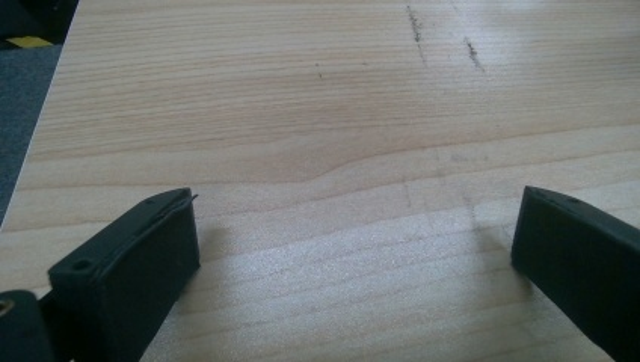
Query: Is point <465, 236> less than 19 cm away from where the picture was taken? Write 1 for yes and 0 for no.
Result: 1
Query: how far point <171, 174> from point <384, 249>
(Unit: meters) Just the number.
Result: 0.080
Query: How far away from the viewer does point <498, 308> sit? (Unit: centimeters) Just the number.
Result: 10.1
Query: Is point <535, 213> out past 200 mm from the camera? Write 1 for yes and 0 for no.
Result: 0
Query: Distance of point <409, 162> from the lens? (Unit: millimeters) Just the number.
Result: 121
